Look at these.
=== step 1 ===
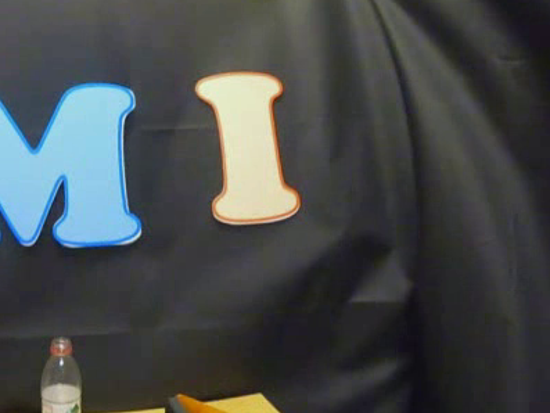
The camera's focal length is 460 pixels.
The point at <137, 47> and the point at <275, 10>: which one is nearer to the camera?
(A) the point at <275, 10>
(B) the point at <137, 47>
(B) the point at <137, 47>
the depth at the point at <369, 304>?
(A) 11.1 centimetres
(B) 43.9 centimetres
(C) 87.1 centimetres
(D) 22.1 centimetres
(C) 87.1 centimetres
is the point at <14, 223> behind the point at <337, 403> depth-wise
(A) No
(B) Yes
(A) No
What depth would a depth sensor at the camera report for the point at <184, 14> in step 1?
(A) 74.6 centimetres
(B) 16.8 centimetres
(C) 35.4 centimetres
(A) 74.6 centimetres
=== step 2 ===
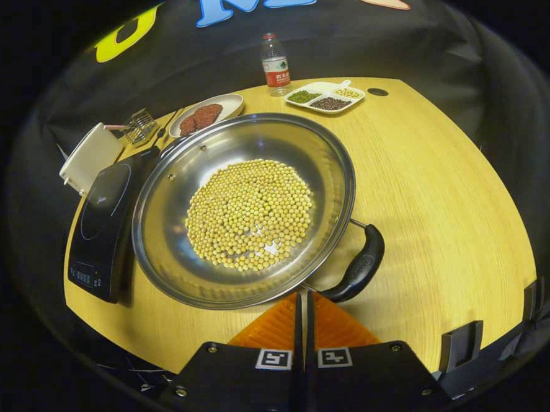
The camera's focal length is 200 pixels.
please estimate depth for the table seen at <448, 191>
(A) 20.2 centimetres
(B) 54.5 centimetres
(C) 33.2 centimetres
(A) 20.2 centimetres
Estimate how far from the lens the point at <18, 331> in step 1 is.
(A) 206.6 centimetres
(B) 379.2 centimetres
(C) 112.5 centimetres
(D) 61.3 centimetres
(D) 61.3 centimetres
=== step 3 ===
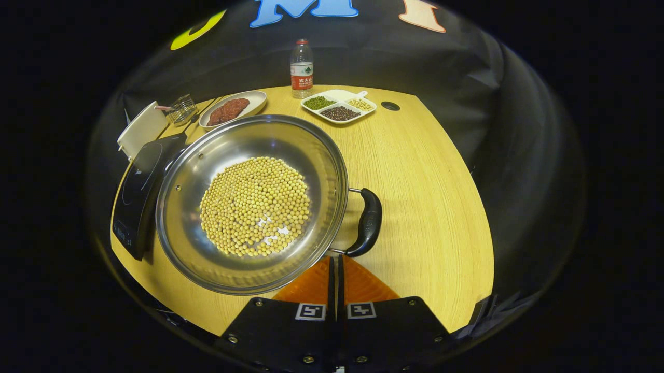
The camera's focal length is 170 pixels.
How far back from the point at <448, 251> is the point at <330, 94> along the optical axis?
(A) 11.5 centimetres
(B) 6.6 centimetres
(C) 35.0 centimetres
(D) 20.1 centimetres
(D) 20.1 centimetres
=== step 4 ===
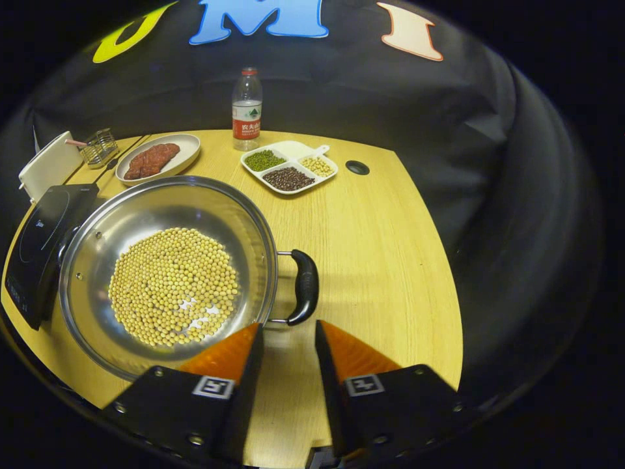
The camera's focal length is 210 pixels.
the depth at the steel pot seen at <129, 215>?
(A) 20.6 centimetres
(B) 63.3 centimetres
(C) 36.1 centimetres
(A) 20.6 centimetres
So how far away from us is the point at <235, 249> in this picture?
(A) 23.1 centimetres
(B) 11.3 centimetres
(A) 23.1 centimetres
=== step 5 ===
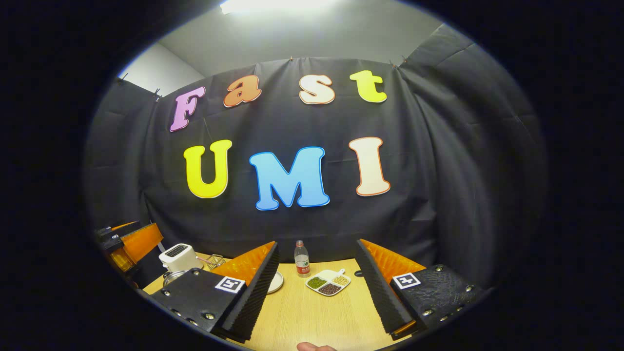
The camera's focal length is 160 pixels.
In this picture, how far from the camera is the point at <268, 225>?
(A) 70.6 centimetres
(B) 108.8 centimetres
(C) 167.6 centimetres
(A) 70.6 centimetres
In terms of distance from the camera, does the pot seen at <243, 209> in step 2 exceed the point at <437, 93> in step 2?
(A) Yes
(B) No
(B) No
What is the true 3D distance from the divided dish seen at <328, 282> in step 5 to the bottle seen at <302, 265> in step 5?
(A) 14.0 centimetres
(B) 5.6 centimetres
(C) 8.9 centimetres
(A) 14.0 centimetres
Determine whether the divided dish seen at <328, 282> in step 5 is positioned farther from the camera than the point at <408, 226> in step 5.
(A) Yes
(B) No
(B) No
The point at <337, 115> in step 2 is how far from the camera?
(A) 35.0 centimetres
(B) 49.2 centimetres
(A) 35.0 centimetres
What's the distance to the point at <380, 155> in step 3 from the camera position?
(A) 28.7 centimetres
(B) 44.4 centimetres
(A) 28.7 centimetres
